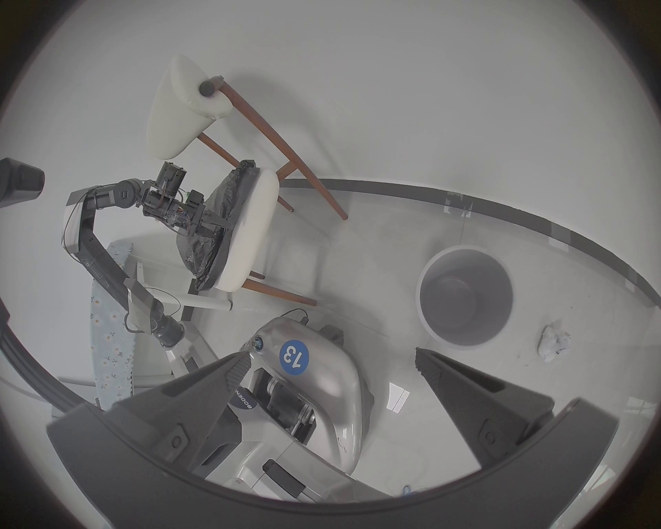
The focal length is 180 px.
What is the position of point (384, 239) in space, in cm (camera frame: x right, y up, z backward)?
(20.4, 9.2, -63.9)

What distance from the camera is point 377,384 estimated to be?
1.687ft

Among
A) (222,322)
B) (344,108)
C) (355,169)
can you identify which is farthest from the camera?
(222,322)

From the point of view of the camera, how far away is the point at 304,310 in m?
0.696

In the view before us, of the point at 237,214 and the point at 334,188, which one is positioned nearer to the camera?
the point at 237,214

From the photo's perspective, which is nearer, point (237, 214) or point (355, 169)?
point (237, 214)

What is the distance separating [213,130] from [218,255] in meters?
0.853

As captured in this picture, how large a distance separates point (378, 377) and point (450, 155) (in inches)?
28.03

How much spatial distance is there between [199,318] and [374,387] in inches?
43.67

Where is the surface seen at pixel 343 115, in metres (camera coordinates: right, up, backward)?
(0.041, 0.441, -0.430)

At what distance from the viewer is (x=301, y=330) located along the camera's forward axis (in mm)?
467

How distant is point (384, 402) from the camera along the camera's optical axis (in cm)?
48.7

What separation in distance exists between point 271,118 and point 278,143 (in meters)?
0.286

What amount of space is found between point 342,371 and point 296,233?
61.8cm

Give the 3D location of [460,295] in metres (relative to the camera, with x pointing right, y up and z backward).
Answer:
(0.418, -0.097, -0.485)

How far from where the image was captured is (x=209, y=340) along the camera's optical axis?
903 millimetres

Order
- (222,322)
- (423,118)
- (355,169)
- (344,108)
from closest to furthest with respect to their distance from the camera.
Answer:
(423,118) → (344,108) → (355,169) → (222,322)

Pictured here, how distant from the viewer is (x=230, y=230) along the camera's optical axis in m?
0.396

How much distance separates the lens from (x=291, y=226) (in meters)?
0.847

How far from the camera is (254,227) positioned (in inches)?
15.98

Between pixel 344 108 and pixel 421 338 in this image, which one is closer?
pixel 344 108

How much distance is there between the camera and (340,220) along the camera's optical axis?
739 millimetres

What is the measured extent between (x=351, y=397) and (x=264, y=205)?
51.5 cm
